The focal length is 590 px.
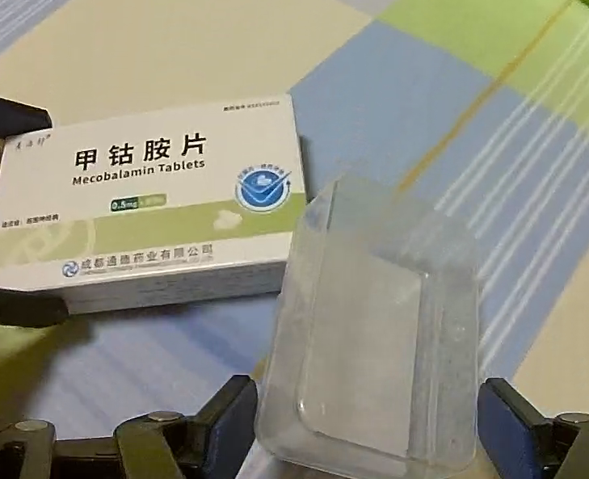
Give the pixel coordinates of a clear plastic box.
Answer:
(369, 357)

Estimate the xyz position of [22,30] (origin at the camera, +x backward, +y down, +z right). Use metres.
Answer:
(-0.281, -0.108, -0.145)

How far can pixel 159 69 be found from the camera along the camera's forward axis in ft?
0.866

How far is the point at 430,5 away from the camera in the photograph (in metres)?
0.284

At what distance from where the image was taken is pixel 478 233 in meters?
0.222

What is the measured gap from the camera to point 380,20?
278mm

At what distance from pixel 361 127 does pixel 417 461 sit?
0.504 ft

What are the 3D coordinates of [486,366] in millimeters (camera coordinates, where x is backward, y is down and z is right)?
(-198, 44, 66)

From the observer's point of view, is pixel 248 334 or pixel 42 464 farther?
pixel 248 334

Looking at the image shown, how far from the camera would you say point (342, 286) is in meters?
0.153

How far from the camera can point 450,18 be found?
0.916ft

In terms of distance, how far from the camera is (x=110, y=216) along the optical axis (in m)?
0.203

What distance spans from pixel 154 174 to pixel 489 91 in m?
0.151

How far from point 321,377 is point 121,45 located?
204 millimetres

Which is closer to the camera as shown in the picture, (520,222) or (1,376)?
(1,376)

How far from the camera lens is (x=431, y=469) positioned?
12.6cm

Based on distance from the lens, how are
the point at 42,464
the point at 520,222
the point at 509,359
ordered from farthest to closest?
the point at 520,222 → the point at 509,359 → the point at 42,464

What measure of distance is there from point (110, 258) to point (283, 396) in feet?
0.294
